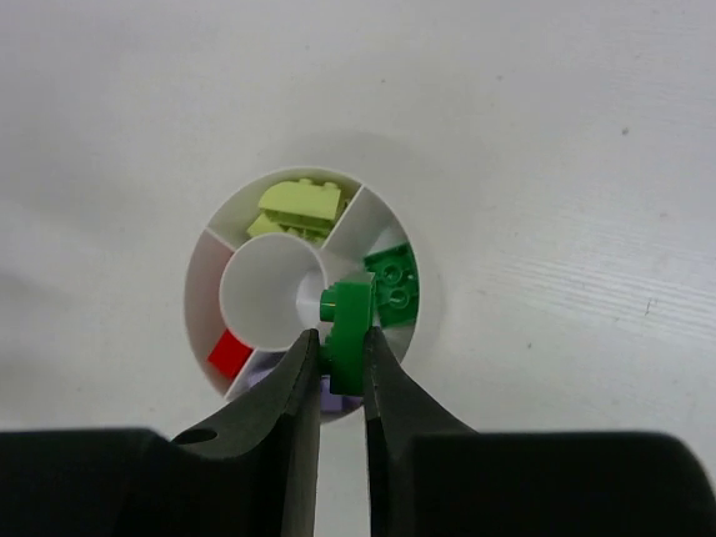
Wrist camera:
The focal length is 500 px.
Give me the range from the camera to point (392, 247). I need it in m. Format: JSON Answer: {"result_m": 0.291}
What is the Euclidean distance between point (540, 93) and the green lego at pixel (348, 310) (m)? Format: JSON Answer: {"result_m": 0.268}
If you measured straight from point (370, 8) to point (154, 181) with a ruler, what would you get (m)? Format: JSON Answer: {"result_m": 0.235}
